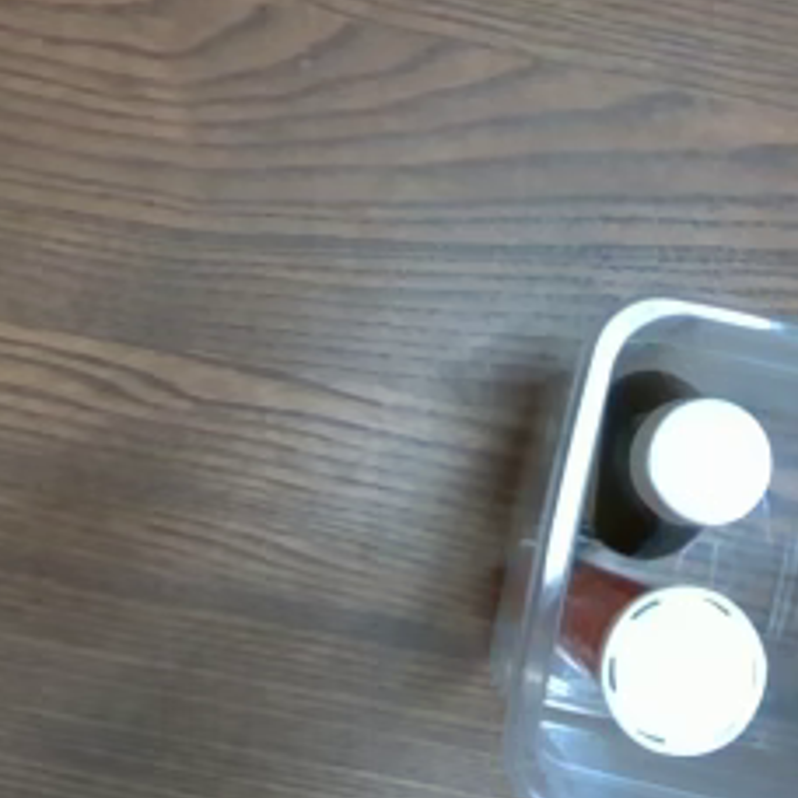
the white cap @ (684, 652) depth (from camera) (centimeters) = 23
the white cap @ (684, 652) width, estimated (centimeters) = 3
